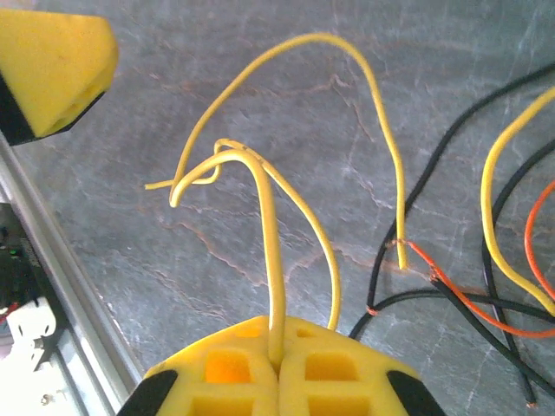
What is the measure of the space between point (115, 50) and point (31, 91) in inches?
1.71

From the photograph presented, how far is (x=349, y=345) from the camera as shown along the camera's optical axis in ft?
0.237

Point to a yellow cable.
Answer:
(270, 243)

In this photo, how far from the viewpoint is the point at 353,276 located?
0.567 feet

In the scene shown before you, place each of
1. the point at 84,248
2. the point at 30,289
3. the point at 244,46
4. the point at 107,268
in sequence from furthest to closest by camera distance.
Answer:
the point at 30,289
the point at 84,248
the point at 107,268
the point at 244,46

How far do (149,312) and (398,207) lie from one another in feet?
0.632

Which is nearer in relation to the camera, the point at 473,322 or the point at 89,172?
the point at 473,322

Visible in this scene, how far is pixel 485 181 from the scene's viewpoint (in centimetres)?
14.3

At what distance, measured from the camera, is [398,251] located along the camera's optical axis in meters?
0.162

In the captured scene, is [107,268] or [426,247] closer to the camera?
[426,247]

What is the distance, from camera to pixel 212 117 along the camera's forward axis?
23.8 centimetres

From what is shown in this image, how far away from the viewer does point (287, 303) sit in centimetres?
19.1

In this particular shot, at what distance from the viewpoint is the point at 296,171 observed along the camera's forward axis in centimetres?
19.8

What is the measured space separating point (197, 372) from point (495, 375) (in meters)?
0.133

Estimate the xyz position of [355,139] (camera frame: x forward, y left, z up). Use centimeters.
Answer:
(18.1, -4.0, 3.5)

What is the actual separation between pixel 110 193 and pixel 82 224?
0.048 m

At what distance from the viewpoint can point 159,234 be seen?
25.3cm

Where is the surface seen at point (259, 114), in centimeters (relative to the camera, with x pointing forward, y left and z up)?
(21.7, 1.4, 5.8)
